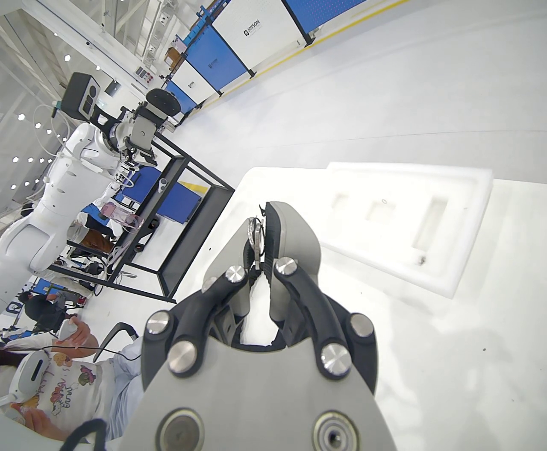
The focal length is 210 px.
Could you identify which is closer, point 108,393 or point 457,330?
point 457,330

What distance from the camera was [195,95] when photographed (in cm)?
424.3

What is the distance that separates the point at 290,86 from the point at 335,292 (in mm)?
2510

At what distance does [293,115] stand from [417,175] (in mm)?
1802

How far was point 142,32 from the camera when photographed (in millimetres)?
4283

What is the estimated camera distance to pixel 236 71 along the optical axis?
3.37m

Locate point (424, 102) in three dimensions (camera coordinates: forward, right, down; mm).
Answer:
(1094, 911, -658)

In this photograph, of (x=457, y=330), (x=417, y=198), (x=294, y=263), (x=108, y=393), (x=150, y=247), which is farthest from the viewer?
(x=150, y=247)

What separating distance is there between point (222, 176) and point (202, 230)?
1.14 m

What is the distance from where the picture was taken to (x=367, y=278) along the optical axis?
0.37 meters

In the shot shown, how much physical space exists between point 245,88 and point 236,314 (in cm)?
389.2

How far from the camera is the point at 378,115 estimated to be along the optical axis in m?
1.26

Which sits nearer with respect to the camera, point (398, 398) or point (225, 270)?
point (225, 270)

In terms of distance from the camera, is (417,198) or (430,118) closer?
(417,198)

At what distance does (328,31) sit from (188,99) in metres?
3.30

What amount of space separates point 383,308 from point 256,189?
20.20 inches

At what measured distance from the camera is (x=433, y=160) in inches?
36.67

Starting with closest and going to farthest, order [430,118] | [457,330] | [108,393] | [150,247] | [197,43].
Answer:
[457,330] < [108,393] < [430,118] < [150,247] < [197,43]

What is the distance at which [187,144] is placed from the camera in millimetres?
3941

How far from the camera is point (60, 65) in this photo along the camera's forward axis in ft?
13.98

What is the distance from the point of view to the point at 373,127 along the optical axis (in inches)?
48.93

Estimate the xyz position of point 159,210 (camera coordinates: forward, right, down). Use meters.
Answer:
(2.017, -1.064, -0.063)

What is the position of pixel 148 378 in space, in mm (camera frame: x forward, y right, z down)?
(57, -35, 48)
